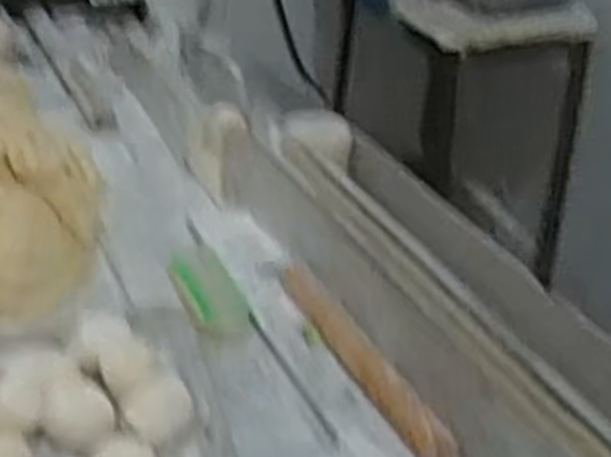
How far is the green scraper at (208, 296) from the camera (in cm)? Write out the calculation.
Opposite edges: (181, 248), (235, 336)
True size: about 10.7 cm
Size in pixels = sqrt((235 - 181)^2 + (336 - 248)^2) = 103 px
Focal length: about 1050 px
Depth = focal length * true size / size in pixels = 1050 * 10.7 / 103 = 109.1 cm
